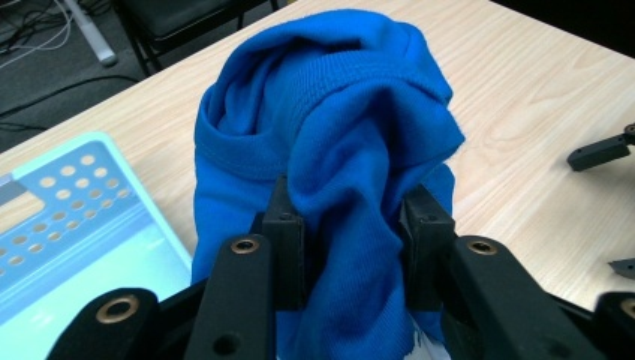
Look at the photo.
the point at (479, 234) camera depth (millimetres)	269
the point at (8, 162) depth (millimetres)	339
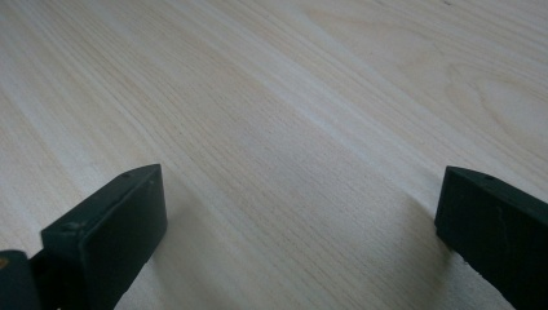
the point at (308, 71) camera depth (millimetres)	130
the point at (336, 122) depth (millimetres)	117
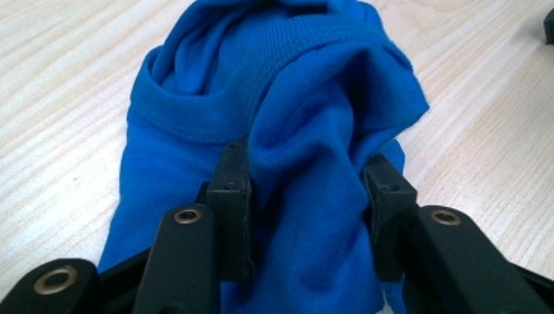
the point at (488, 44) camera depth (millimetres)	188
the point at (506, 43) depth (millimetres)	189
